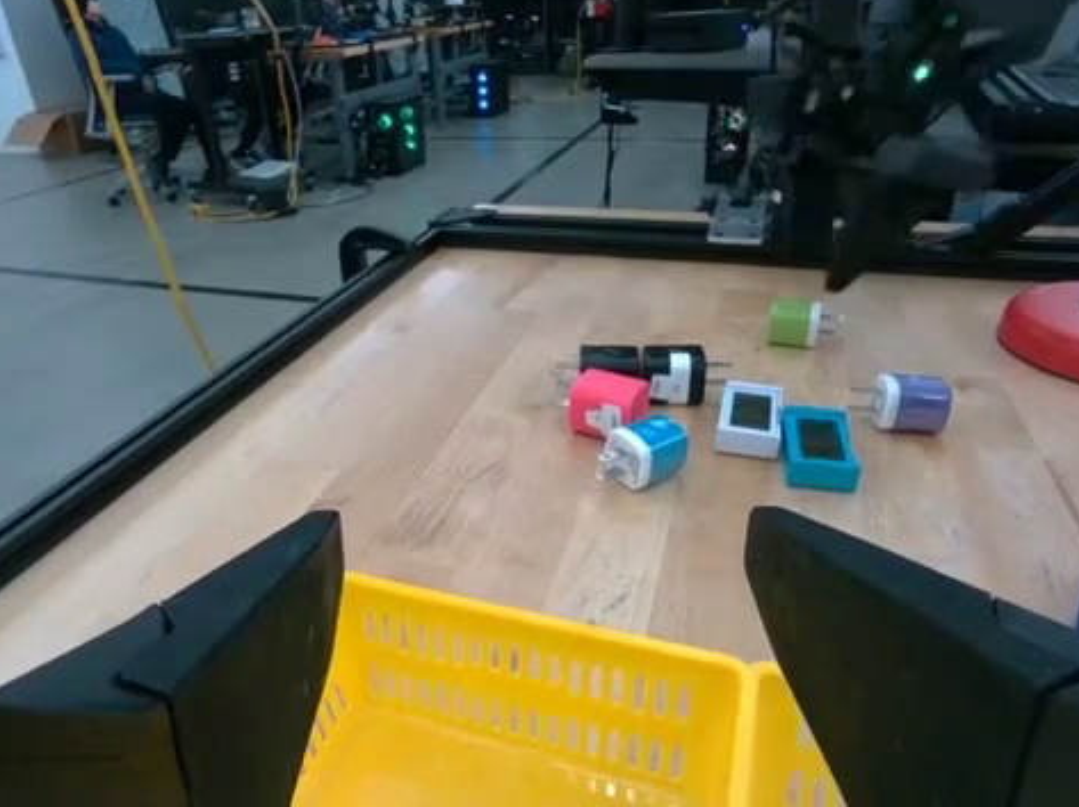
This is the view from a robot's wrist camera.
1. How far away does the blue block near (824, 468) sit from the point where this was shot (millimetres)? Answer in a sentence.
The depth of the blue block near (824, 468) is 384 millimetres.
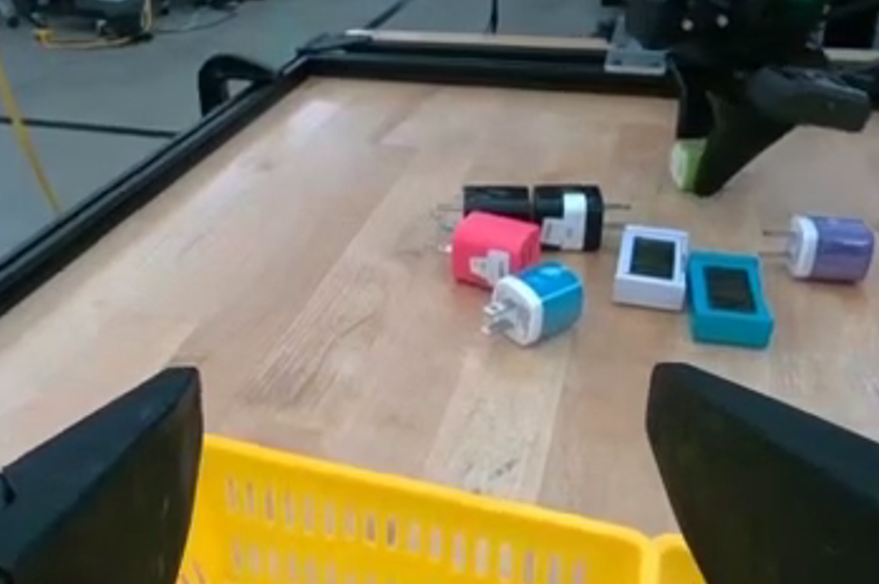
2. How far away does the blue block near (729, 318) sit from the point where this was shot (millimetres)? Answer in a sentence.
The depth of the blue block near (729, 318) is 385 millimetres.
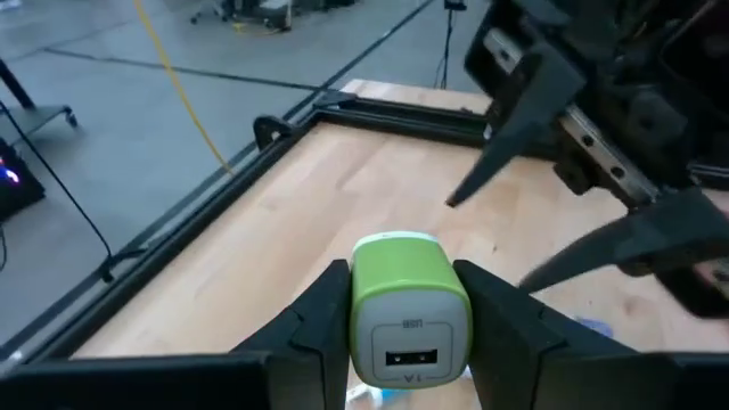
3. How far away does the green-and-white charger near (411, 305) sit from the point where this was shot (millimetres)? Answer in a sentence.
The depth of the green-and-white charger near (411, 305) is 80 millimetres.
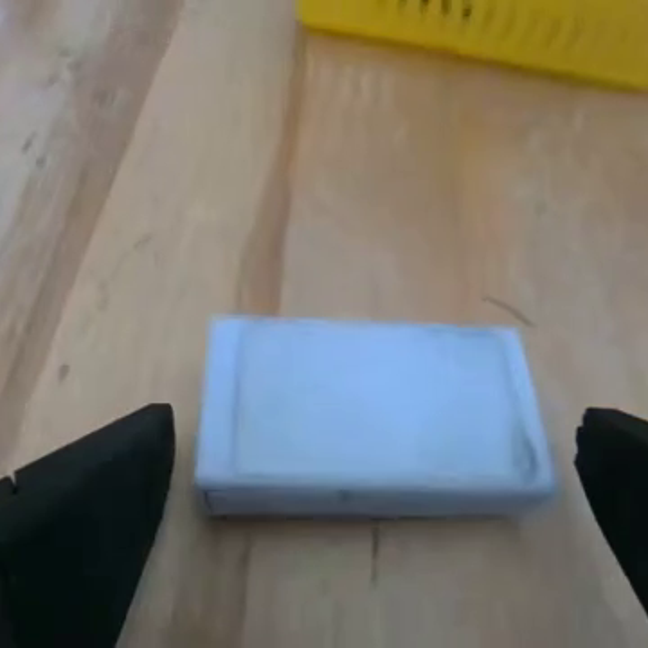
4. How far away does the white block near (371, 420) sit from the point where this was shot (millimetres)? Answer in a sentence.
The depth of the white block near (371, 420) is 103 millimetres.
